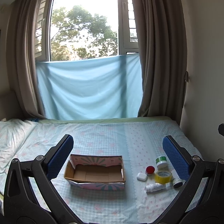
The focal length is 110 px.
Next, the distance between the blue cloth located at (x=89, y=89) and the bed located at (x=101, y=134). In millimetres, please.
526 millimeters

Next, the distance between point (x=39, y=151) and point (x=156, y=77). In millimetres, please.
1185 millimeters

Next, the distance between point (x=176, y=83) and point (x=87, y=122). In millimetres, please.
987 millimeters

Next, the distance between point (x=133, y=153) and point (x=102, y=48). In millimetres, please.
1081 millimeters

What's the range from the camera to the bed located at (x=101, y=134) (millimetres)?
872 millimeters

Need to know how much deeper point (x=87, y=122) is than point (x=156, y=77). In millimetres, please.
181 millimeters

